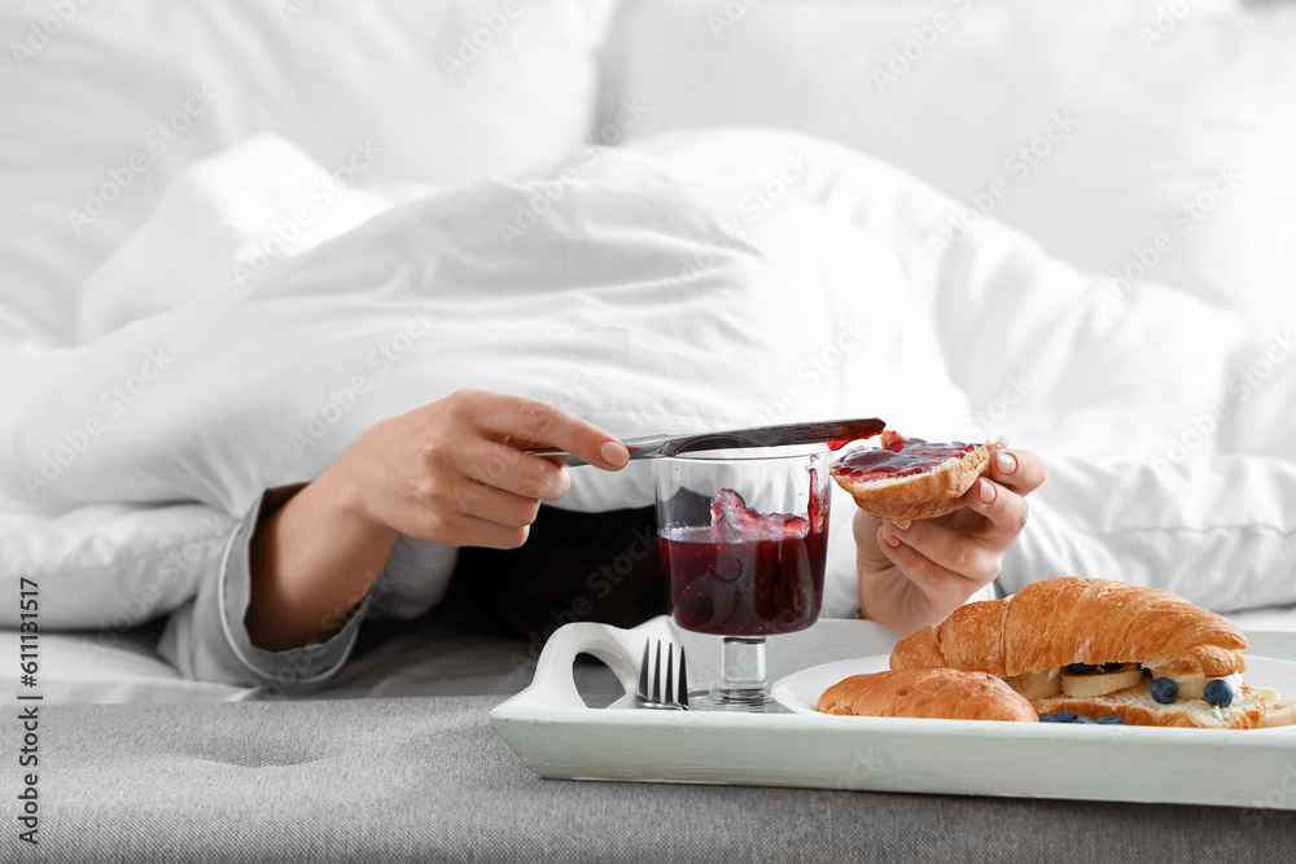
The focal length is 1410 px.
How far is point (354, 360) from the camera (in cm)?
87.7
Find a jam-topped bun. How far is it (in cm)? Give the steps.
Position in the image: (911, 476)
Edge pixels: (832, 478), (989, 468)
Apparent size = sqrt((989 - 832)**2 + (478 - 468)**2) = 157 px
Actual size ~ 7.4 cm
Distance from the camera = focal length * actual size / apparent size = 1410 * 7.4 / 157 = 66.5 cm
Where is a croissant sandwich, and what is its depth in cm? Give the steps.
Position in the image: (1100, 654)
Edge pixels: (902, 639), (1279, 716)
Apparent size = sqrt((1279 - 902)**2 + (716 - 639)**2) = 385 px
Actual size ~ 17.6 cm
Distance from the camera = focal length * actual size / apparent size = 1410 * 17.6 / 385 = 64.5 cm
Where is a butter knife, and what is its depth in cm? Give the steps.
Position in the image: (741, 438)
Edge pixels: (526, 451), (884, 428)
Apparent size = sqrt((884 - 526)**2 + (451 - 428)**2) = 359 px
Actual size ~ 17.2 cm
Distance from the camera = focal length * actual size / apparent size = 1410 * 17.2 / 359 = 67.6 cm
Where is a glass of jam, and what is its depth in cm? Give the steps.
Position in the image: (744, 557)
Edge pixels: (739, 710), (747, 451)
Apparent size = sqrt((747 - 739)**2 + (710 - 451)**2) = 259 px
Actual size ~ 12.5 cm
Distance from the camera = focal length * actual size / apparent size = 1410 * 12.5 / 259 = 68.1 cm
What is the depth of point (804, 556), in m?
0.686
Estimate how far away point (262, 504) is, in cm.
90.2
